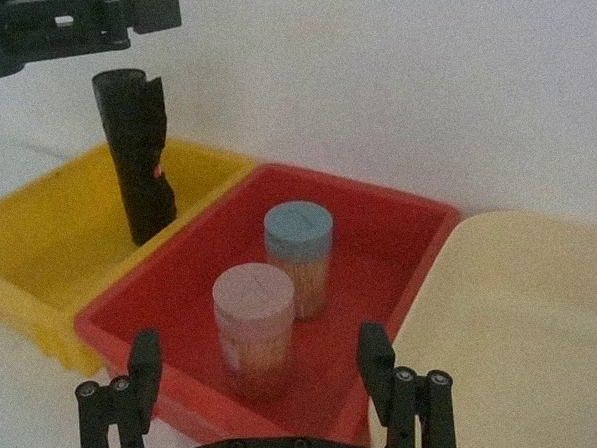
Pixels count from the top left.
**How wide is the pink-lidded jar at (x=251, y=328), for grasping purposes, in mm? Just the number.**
47

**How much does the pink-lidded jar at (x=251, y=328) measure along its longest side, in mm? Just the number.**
92

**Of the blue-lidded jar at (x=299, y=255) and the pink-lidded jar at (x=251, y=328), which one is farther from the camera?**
blue-lidded jar

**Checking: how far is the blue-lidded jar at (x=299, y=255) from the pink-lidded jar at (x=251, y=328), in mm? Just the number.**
81

